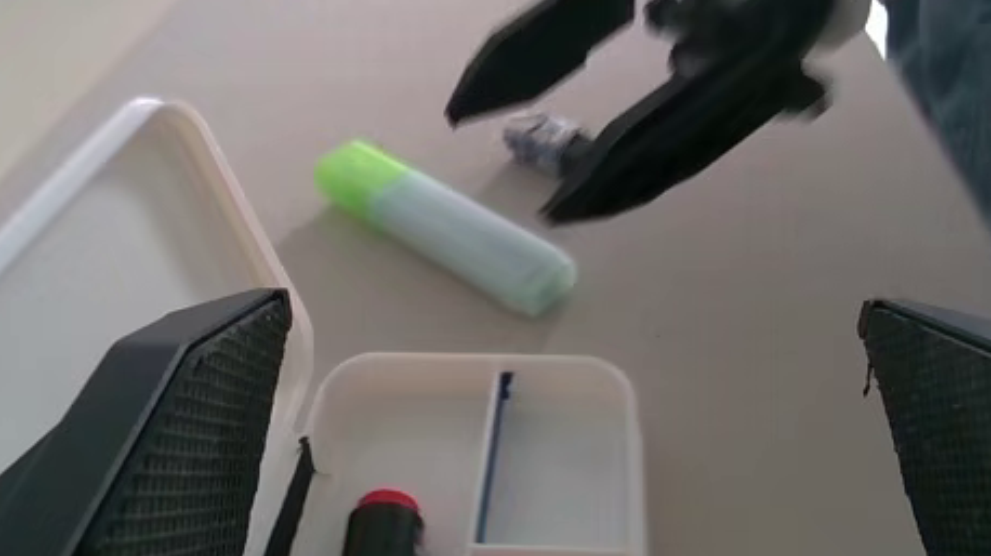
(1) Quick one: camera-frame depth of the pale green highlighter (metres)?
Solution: It's 0.287 meters away.
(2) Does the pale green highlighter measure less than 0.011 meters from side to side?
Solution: no
